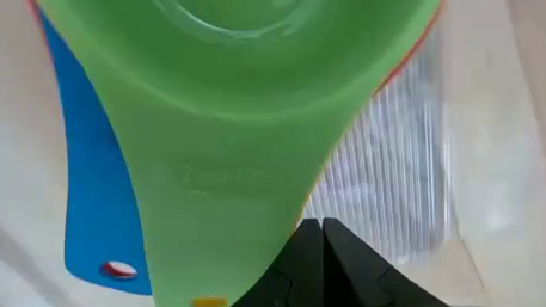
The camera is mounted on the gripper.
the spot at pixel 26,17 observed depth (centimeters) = 12.6
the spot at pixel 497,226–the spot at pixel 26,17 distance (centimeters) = 20.6
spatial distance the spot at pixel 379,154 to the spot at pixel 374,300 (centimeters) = 10.1
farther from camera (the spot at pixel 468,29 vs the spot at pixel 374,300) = spot at pixel 468,29
